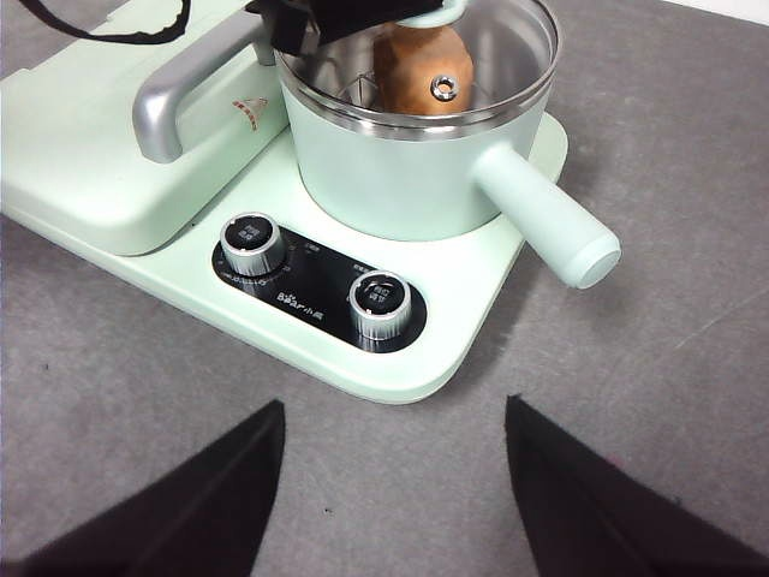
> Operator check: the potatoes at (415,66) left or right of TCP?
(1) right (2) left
1
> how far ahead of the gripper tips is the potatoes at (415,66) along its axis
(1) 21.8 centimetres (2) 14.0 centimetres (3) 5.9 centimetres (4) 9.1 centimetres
1
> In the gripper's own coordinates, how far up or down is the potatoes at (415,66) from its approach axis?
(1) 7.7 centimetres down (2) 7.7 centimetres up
2
